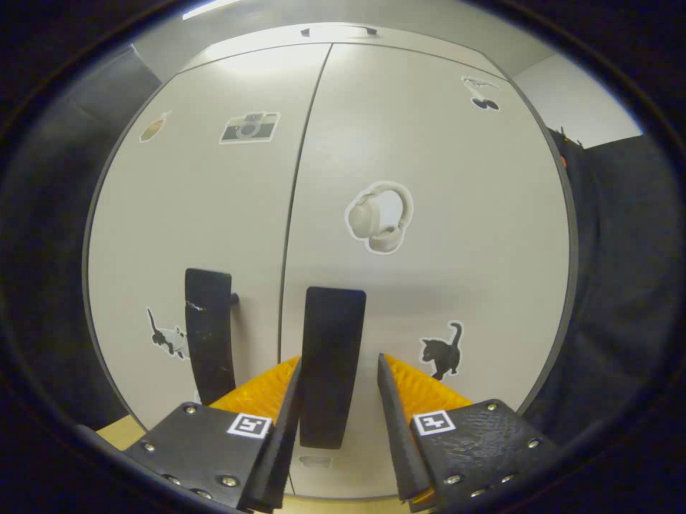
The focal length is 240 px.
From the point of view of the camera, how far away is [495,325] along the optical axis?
14.1cm

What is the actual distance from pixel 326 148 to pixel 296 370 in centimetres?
16.6

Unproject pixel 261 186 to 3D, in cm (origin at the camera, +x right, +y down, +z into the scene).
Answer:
(-5.7, -5.6, 14.6)

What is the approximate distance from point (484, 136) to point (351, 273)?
181mm

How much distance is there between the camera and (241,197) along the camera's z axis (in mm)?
146

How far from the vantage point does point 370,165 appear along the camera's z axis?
14.7cm

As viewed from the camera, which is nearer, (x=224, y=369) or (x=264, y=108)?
(x=224, y=369)

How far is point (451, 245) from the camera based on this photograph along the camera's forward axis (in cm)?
14.4

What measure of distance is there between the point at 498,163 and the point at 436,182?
72mm

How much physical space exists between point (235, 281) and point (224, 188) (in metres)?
0.078

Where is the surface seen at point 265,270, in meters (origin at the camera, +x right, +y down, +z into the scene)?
(-0.051, 0.010, 0.144)

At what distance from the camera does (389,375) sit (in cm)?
11.0

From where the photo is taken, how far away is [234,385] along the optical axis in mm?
109

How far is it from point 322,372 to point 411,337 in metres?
0.065

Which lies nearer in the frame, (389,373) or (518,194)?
(389,373)

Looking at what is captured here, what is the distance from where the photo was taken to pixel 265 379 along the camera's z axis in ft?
0.338

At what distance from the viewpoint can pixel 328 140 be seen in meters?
0.148

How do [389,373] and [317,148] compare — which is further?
[317,148]

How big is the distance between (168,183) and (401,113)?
0.207 metres

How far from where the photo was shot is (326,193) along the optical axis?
0.480 feet

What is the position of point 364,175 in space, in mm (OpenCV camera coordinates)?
(14, -63, 147)
